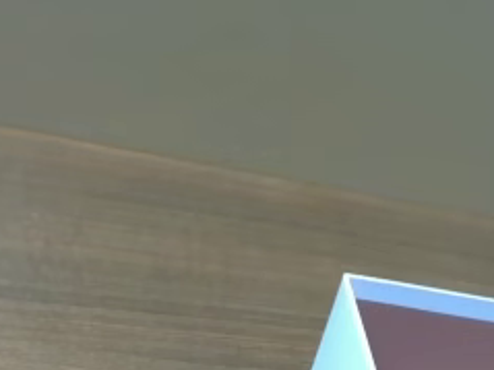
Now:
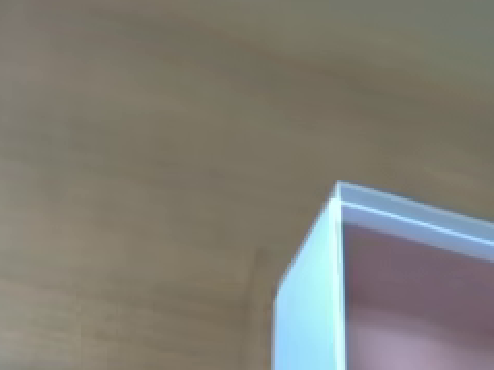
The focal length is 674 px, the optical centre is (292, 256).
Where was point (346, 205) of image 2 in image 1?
[357, 288]
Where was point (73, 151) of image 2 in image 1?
[76, 291]
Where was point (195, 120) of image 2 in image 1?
[194, 258]
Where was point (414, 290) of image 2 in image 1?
out of view
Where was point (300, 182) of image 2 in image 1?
[306, 303]
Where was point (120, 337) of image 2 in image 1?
out of view
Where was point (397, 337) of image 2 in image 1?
out of view
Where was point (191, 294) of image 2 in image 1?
out of view
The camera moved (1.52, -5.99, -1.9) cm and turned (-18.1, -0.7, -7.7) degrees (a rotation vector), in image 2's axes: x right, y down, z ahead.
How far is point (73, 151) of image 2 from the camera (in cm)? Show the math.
Same point in image 1: (76, 291)
Lens distortion: small
Corrected for the turn = (76, 291) rotated by (18.1, 0.7, 7.7) degrees = (88, 44)
Disparity in y = 44 - 151 = -107 px
Pixels from centre = 44 - 256 = -212 px
Depth = (focal length * move down - pixels from centre * move ahead) / disparity = (674 * (-5.99) - (-212) * (-1.9)) / (-107) = (-4037.26 - 402.8) / (-107) = -4440.06 / (-107) = 41.5 cm
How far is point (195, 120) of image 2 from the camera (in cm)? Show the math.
Same point in image 1: (194, 258)
Lens distortion: small
Corrected for the turn = (194, 258) rotated by (18.1, 0.7, 7.7) degrees = (213, 25)
Disparity in y = 25 - 120 = -95 px
Pixels from centre = 25 - 256 = -231 px
Depth = (focal length * move down - pixels from centre * move ahead) / disparity = (674 * (-5.99) - (-231) * (-1.9)) / (-95) = (-4037.26 - 438.9) / (-95) = -4476.16 / (-95) = 47.1 cm
